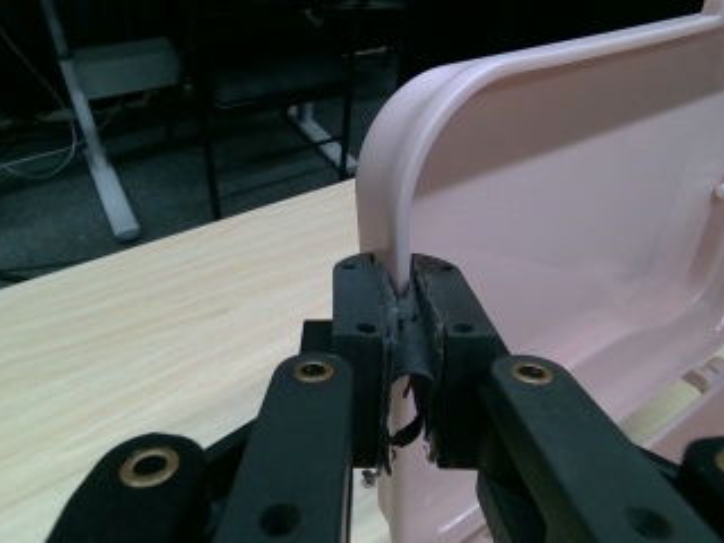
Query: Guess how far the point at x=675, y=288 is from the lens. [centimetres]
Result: about 24.4 centimetres
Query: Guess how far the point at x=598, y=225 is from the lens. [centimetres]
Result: about 19.8 centimetres
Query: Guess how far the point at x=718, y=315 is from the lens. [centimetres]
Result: about 25.1 centimetres
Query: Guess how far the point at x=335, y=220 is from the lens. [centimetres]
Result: about 50.9 centimetres
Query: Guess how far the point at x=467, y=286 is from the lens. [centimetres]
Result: about 9.5 centimetres
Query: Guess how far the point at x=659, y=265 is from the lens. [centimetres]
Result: about 23.2 centimetres
